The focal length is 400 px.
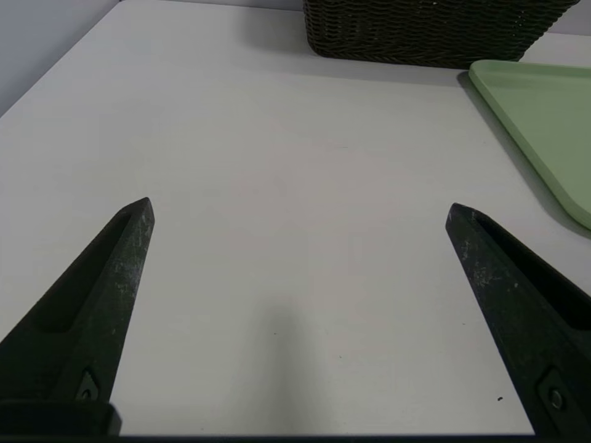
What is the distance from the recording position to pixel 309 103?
0.369 m

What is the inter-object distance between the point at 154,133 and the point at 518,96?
0.358 meters

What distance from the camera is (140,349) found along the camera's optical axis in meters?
0.181

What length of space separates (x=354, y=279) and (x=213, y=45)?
0.345 meters

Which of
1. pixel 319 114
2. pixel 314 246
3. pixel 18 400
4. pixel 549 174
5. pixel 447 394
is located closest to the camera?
pixel 18 400

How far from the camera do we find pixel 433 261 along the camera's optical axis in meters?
0.242

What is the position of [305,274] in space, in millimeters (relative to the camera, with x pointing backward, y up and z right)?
(-224, -30, 5)

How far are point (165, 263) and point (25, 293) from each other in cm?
7.2

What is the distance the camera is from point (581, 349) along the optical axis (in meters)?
0.074

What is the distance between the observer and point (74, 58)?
39.2 centimetres

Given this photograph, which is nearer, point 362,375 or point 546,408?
point 546,408

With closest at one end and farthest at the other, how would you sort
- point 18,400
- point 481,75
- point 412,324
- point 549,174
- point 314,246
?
point 18,400 < point 412,324 < point 314,246 < point 549,174 < point 481,75

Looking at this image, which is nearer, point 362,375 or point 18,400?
point 18,400

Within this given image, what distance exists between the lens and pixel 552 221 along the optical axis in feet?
0.920

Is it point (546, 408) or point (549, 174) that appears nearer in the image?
point (546, 408)

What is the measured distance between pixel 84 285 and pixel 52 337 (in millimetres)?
15

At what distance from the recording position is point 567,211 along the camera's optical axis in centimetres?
28.4

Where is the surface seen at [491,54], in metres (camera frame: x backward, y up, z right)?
(-0.445, 0.182, 0.212)

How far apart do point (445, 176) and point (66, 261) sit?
0.263 meters

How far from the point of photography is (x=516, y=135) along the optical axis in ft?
1.133

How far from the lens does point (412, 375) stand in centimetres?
18.9

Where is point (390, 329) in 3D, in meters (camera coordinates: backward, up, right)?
(-0.205, -0.055, 0.048)

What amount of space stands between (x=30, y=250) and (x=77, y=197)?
1.89 inches
